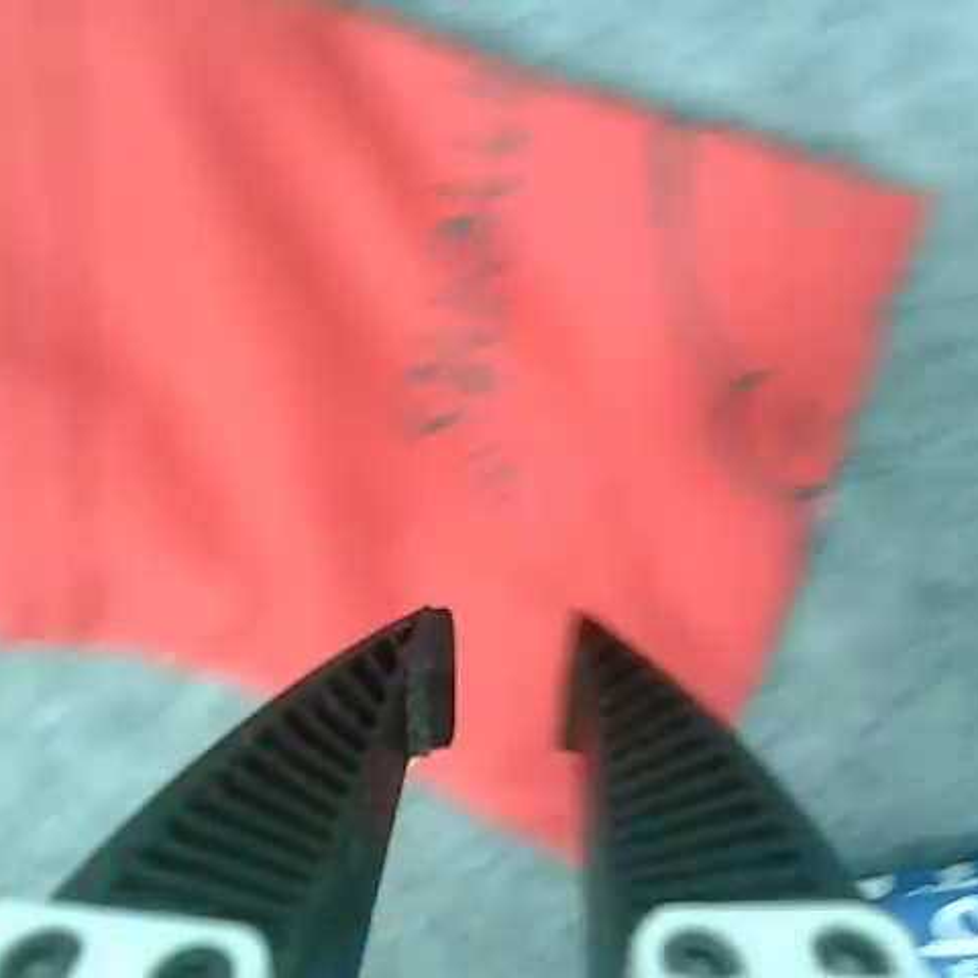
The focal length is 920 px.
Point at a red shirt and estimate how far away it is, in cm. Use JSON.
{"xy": [357, 347], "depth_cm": 18.6}
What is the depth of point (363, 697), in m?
0.110
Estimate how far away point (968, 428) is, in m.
0.195
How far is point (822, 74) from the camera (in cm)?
17.0
